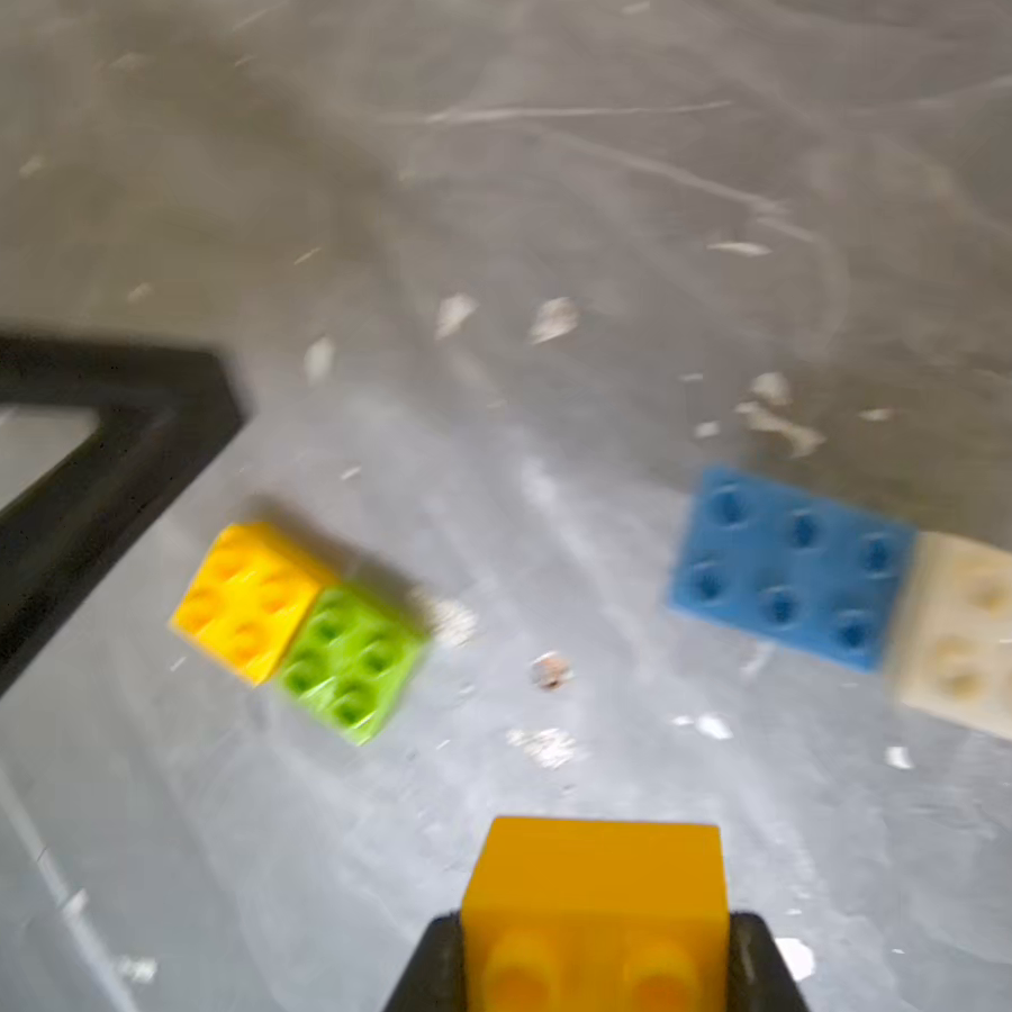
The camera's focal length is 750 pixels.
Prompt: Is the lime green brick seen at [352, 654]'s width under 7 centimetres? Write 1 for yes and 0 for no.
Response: 1

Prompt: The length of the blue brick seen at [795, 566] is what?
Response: approx. 4.7 centimetres

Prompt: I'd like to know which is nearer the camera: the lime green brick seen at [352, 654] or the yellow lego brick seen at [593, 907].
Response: the yellow lego brick

